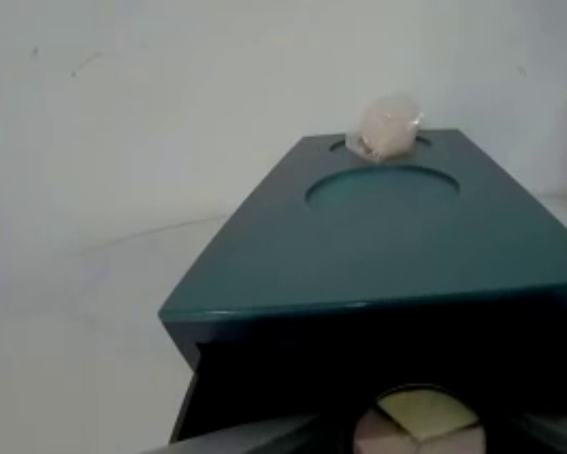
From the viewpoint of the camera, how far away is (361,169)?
18.9 cm

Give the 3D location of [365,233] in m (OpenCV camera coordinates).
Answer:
(0.031, 0.002, 0.122)

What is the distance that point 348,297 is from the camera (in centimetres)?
9.2

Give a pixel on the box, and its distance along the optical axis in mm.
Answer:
(380, 239), 116 mm

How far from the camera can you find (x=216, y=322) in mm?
102

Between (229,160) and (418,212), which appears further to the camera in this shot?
(229,160)

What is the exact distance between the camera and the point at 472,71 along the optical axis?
0.237 meters

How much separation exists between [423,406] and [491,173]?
13.4 cm

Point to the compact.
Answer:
[416, 450]

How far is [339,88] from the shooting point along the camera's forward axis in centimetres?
27.7

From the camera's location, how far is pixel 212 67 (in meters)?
0.298

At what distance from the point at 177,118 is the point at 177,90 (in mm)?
26

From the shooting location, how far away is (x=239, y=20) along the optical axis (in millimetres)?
274

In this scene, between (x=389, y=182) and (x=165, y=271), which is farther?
(x=165, y=271)

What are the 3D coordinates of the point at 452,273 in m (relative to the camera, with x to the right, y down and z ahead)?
(0.051, 0.014, 0.088)

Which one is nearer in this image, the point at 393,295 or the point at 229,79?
the point at 393,295

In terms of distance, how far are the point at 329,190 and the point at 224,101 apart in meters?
0.188

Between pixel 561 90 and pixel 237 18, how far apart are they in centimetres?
30.3

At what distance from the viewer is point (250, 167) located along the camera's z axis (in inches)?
13.02
